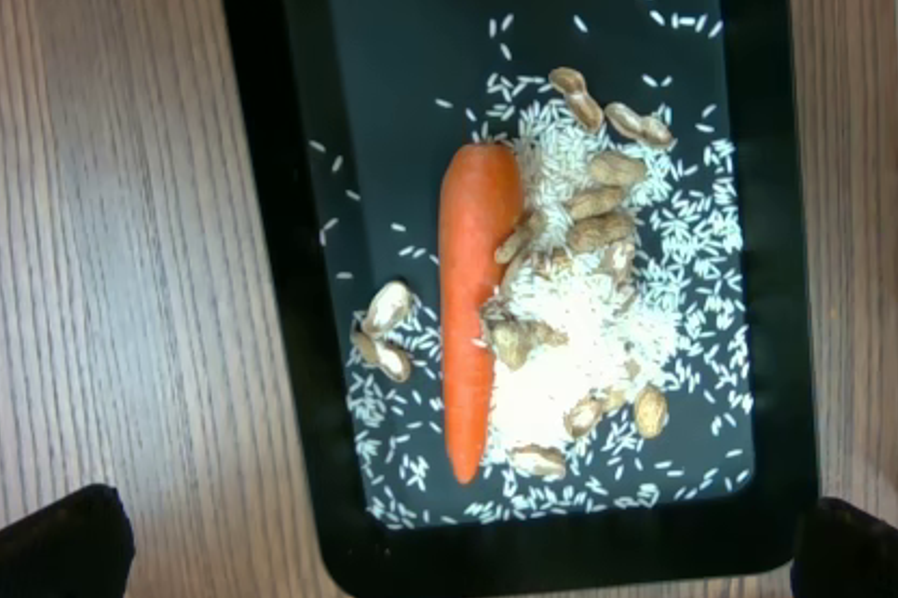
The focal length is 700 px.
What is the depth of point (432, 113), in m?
0.276
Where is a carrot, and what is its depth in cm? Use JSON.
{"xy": [484, 193], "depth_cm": 25.4}
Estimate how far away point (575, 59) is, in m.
0.270
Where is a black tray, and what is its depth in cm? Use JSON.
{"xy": [717, 536], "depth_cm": 29.0}
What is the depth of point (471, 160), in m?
0.256
